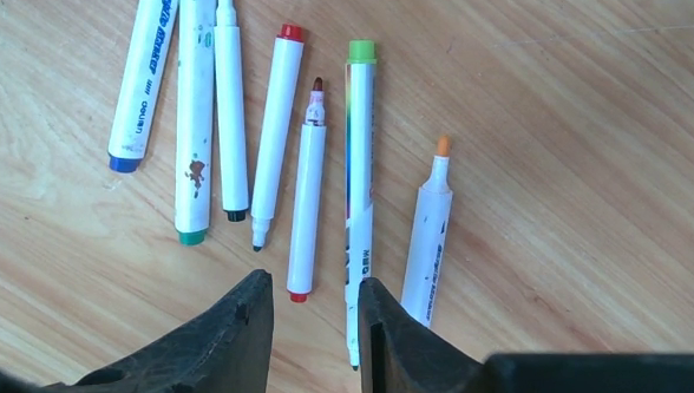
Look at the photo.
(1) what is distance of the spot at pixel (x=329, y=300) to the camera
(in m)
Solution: 0.210 m
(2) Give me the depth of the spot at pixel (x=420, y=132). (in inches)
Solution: 7.6 in
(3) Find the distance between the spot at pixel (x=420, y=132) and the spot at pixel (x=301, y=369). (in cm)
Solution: 11.4 cm
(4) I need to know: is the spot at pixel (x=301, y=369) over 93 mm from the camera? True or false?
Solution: True
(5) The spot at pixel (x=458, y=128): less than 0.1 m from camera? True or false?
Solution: False
